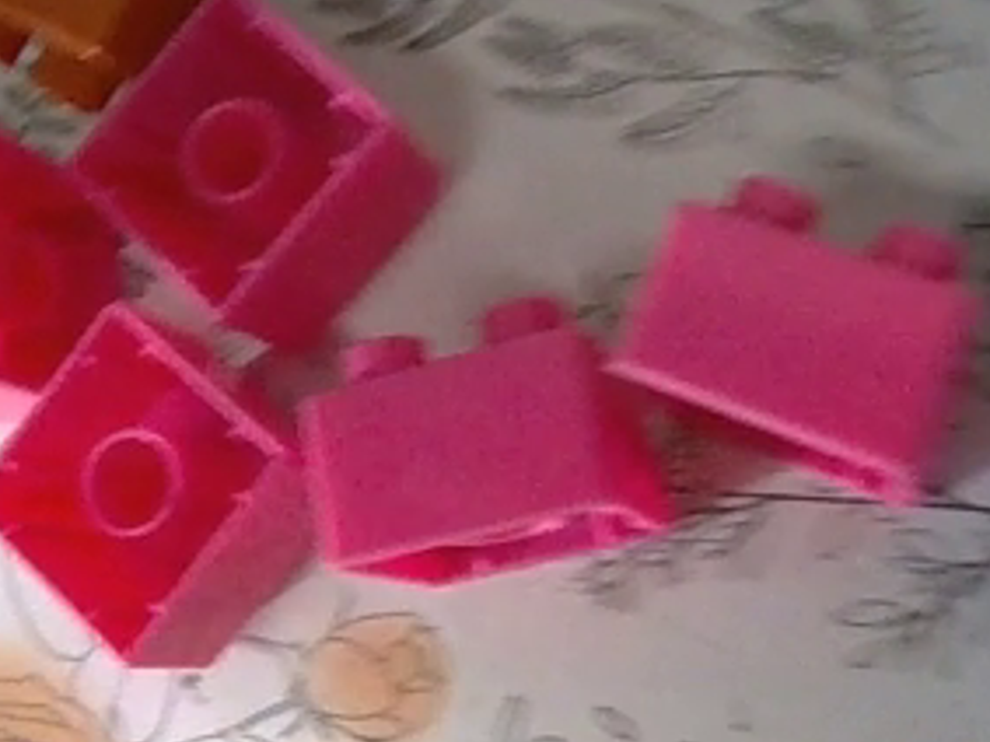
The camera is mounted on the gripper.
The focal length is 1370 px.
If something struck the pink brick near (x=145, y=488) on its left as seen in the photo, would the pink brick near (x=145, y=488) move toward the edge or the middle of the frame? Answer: the middle
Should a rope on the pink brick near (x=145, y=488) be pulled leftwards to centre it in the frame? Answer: no
